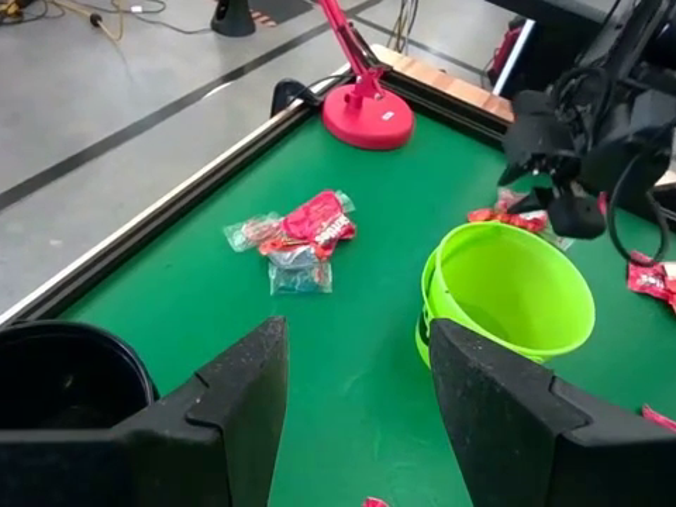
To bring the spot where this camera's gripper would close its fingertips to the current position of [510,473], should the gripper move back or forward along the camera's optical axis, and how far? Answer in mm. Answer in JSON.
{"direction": "back", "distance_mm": 38}

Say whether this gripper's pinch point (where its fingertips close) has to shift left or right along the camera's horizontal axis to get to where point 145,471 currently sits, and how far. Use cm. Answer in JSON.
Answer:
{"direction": "left", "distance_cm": 2.2}

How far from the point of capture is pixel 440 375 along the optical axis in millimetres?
100

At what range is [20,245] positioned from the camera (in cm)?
143.5

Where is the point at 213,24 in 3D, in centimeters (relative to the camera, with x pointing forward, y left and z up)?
(266.0, 73.7, 135.0)

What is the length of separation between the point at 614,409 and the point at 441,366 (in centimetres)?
3.7

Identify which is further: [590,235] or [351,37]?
[351,37]

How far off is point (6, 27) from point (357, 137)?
2.524 meters

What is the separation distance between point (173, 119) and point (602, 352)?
1948 millimetres

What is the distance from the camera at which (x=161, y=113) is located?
2021 mm

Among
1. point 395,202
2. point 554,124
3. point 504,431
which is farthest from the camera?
point 395,202

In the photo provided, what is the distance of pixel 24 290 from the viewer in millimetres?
1329

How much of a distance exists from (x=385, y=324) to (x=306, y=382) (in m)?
0.111

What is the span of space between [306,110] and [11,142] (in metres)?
1.623

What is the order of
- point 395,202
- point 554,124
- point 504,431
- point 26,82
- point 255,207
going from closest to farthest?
point 504,431
point 554,124
point 255,207
point 395,202
point 26,82

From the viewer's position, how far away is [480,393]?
8.1cm

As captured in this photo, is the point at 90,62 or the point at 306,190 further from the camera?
the point at 90,62

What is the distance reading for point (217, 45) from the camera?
2520 millimetres

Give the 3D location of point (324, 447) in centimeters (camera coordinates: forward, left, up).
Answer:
(40.1, 1.2, -17.2)

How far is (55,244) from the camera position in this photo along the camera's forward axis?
146.2 centimetres

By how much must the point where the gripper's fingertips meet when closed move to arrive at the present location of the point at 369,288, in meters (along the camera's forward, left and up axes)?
(0.415, -0.030, -0.019)

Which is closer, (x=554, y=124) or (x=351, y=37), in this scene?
(x=554, y=124)

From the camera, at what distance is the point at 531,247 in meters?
0.459

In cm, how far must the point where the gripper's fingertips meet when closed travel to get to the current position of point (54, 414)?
36.3

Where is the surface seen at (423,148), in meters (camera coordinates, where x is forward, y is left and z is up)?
(0.722, -0.133, 0.164)

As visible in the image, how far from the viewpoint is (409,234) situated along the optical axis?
1.946ft

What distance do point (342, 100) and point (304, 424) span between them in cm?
50.5
